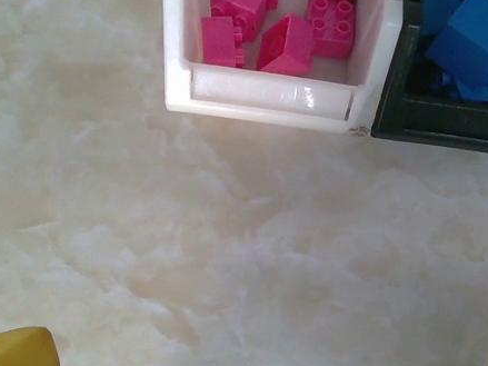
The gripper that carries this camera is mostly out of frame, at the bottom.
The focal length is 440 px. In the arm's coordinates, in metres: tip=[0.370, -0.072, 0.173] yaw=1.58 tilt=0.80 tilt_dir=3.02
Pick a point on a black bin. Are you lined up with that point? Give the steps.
Black bin: pixel (467, 135)
Going straight down, the gripper lands at: (236, 348)
Error right in the image ≈ 0.129 m
Error up in the image ≈ 0.118 m
Image right, in the arm's axes = (cos(yaw), sin(yaw)) = (cos(1.58), sin(1.58)) = (-0.009, 1.000)
Image up, in the arm's axes = (-sin(yaw), cos(yaw)) = (-1.000, -0.009)
Move = error right × image right + error up × image up = 0.129 × (-0.009, 1.000) + 0.118 × (-1.000, -0.009) = (-0.119, 0.128) m
New position = tip + move = (0.370, -0.072) + (-0.119, 0.128) = (0.251, 0.056) m
Length of the move = √((-0.119)² + 0.128²) = 0.175 m
Lined up (within 0.02 m)? 0.175 ≥ 0.02, so no
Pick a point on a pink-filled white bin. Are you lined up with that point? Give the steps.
Pink-filled white bin: pixel (272, 99)
Going straight down, the gripper lands at: (236, 348)
Error right in the image ≈ 0.014 m
Error up in the image ≈ 0.132 m
Image right, in the arm's axes = (cos(yaw), sin(yaw)) = (cos(1.58), sin(1.58)) = (-0.009, 1.000)
Image up, in the arm's axes = (-sin(yaw), cos(yaw)) = (-1.000, -0.009)
Move = error right × image right + error up × image up = 0.014 × (-0.009, 1.000) + 0.132 × (-1.000, -0.009) = (-0.132, 0.013) m
New position = tip + move = (0.370, -0.072) + (-0.132, 0.013) = (0.238, -0.059) m
Length of the move = √((-0.132)² + 0.013²) = 0.133 m
Lined up (within 0.02 m)? 0.133 ≥ 0.02, so no
